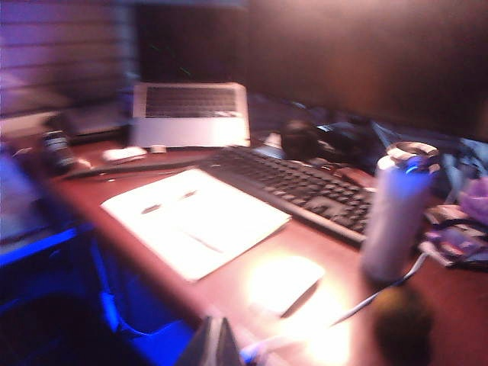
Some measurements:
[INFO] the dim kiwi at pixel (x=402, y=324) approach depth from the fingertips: 21.2 centimetres.
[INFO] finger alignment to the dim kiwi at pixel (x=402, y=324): Right 18.3 centimetres / down 25.9 centimetres.
